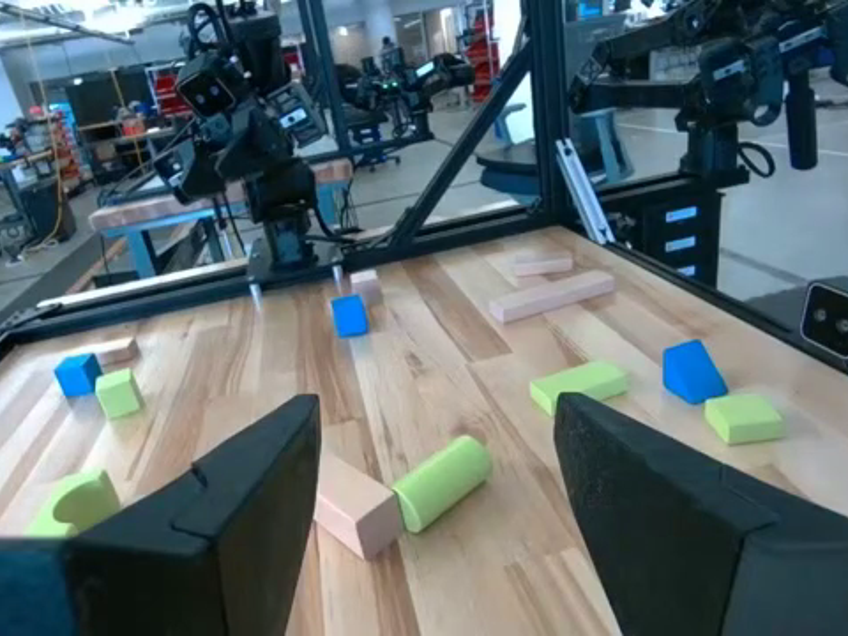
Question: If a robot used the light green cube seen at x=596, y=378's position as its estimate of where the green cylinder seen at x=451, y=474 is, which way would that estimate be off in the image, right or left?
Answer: Right

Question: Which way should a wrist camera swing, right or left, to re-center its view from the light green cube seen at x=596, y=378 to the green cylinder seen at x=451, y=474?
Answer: Left

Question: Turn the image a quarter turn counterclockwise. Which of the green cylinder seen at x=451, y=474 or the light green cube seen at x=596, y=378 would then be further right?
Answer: The green cylinder

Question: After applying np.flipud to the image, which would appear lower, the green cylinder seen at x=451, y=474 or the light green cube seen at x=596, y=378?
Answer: The light green cube

